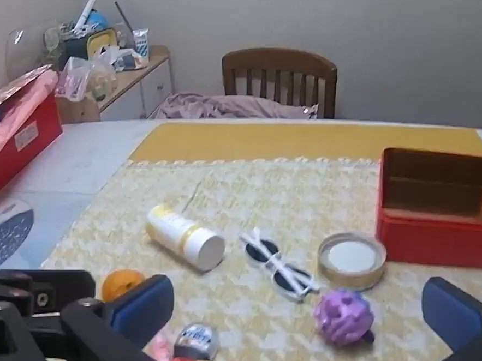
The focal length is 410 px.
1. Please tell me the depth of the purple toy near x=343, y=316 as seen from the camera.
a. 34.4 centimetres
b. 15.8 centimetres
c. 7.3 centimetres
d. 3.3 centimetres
a
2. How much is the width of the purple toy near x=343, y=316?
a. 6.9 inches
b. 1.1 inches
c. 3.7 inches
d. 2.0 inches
d
